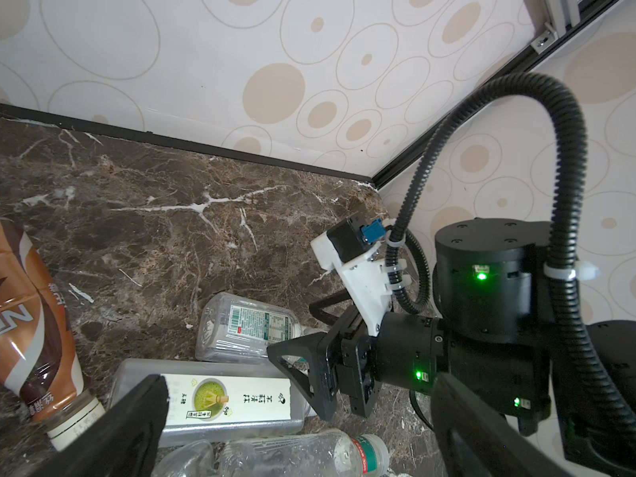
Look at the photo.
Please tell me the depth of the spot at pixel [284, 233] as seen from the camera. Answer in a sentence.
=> The z-distance from the camera to the spot at pixel [284, 233] is 44.0cm.
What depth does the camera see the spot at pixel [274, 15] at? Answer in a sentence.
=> From the lens, the spot at pixel [274, 15] is about 32.6cm away.
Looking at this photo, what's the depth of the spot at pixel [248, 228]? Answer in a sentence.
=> The depth at the spot at pixel [248, 228] is 39.6cm.
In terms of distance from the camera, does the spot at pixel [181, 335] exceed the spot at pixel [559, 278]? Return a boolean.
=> true
